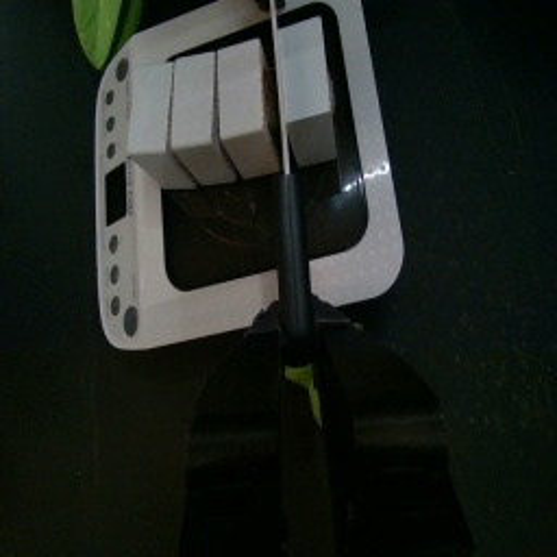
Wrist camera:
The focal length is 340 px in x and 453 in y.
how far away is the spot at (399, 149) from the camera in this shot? 20 cm.
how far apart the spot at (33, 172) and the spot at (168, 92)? 16 cm.
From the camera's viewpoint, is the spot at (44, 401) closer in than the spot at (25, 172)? Yes.
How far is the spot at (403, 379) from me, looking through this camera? 8 cm.
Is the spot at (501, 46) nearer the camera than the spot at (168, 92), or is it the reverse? The spot at (168, 92).
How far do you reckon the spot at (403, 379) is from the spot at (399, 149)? 14 cm.
